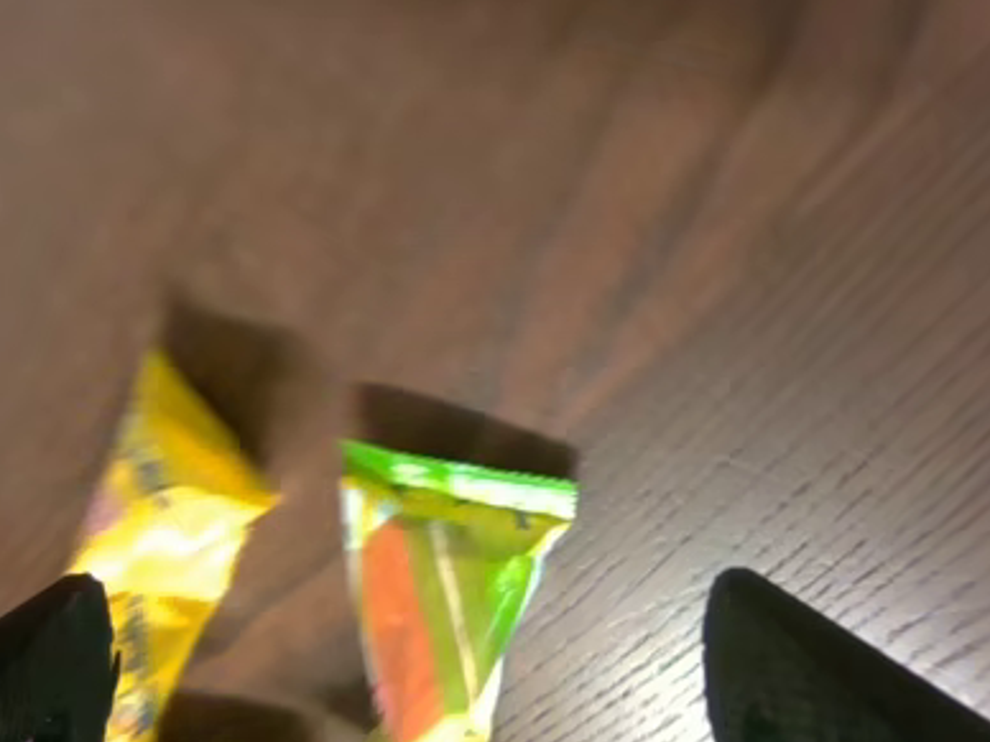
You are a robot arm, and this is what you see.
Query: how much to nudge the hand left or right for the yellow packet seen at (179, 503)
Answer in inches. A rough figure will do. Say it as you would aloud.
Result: two inches left
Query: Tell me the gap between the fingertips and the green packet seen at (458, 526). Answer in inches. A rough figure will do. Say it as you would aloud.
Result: four inches
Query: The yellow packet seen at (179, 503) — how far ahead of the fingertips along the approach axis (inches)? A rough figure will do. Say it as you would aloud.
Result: four inches
